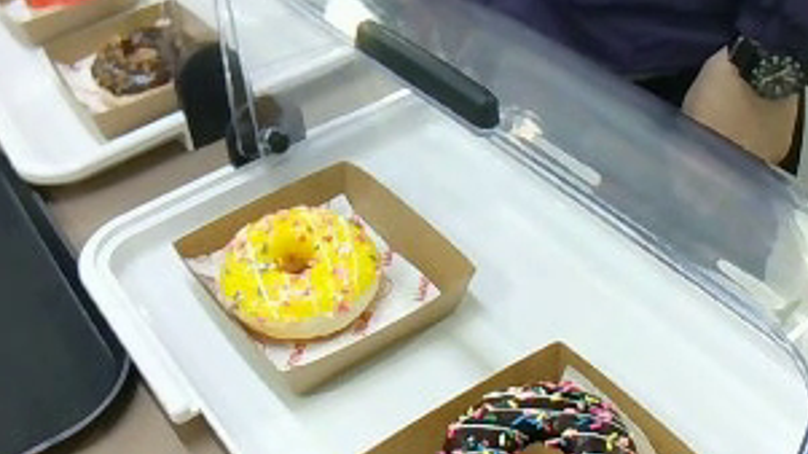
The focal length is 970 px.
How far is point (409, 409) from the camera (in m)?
0.510
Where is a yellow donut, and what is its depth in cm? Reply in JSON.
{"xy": [301, 269], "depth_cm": 56.0}
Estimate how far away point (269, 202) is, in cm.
61.0
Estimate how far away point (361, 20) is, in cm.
43.6
